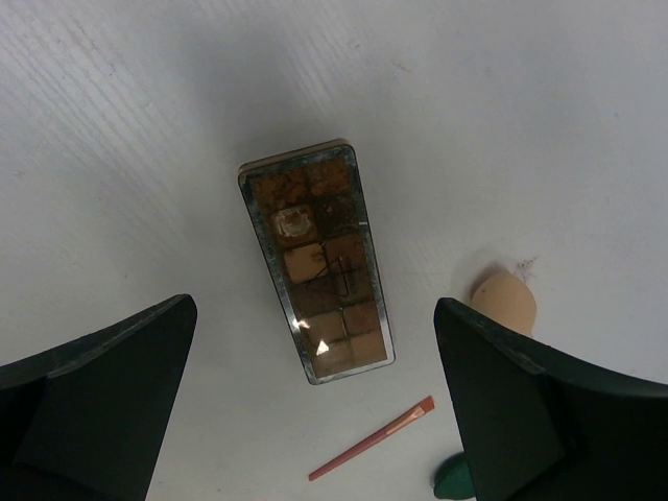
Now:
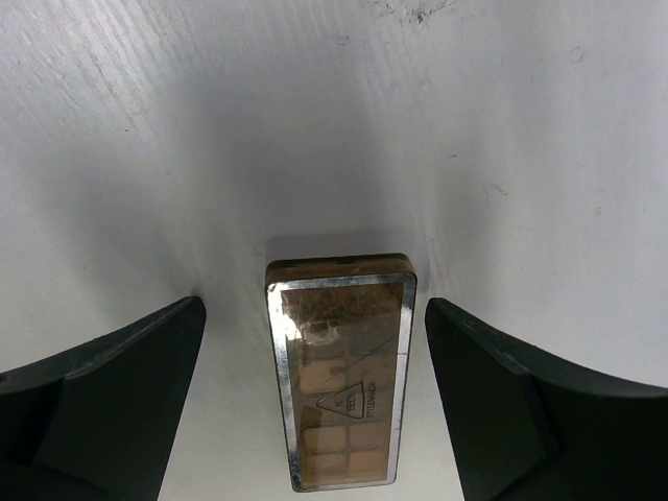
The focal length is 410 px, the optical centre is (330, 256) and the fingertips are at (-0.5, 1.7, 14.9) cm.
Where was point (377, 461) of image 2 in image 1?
[375, 343]
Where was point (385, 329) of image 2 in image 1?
[345, 206]
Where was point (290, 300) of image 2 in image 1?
[259, 189]
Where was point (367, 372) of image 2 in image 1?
[342, 251]
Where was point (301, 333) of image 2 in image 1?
[279, 225]
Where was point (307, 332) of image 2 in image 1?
[284, 224]
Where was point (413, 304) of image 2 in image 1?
[359, 175]
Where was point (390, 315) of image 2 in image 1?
[345, 192]
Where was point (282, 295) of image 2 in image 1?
[252, 184]
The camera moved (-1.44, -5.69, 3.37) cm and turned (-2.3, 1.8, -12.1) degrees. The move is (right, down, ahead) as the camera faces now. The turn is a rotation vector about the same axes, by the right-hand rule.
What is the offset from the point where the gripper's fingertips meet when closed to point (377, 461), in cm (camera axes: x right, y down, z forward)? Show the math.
Match in image 1: (375, 343)
Lens distortion: small
Without the rotation = (375, 343) rotated by (2.3, -1.8, 12.1) degrees = (344, 332)
Disparity in y = 332 - 461 = -129 px
Pixels from centre = 332 - 256 = 76 px
Depth = (focal length * move down - pixels from centre * move ahead) / disparity = (410 * (-5.69) - 76 * 3.37) / (-129) = (-2332.9 - 256.12) / (-129) = -2589.02 / (-129) = 20.1 cm
Right of the camera: about 2.3 cm
Down from the camera: about 10.2 cm
Offset = (right, down, depth) - fingertips = (2.3, 10.2, 20.1) - (-0.5, 1.7, 14.9) = (2.8, 8.5, 5.2) cm
Would the fingertips close on that exact spot? no
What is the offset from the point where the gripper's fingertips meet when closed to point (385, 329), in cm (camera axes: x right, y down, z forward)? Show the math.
Match in image 1: (345, 206)
Lens distortion: small
Without the rotation = (345, 206) rotated by (2.3, -1.8, 12.1) degrees = (344, 192)
Disparity in y = 192 - 329 = -137 px
Pixels from centre = 192 - 256 = -64 px
Depth = (focal length * move down - pixels from centre * move ahead) / disparity = (410 * (-5.69) - (-64) * 3.37) / (-137) = (-2332.9 - (-215.68)) / (-137) = -2117.22 / (-137) = 15.5 cm
Right of the camera = (x - centre x) * depth / focal length = (385 - 330) * 15.5 / 410 = 2.1 cm
Down from the camera = (y - centre y) * depth / focal length = (329 - 256) * 15.5 / 410 = 2.8 cm
Offset = (right, down, depth) - fingertips = (2.1, 2.8, 15.5) - (-0.5, 1.7, 14.9) = (2.6, 1.1, 0.6) cm
Would the fingertips close on that exact spot? maybe
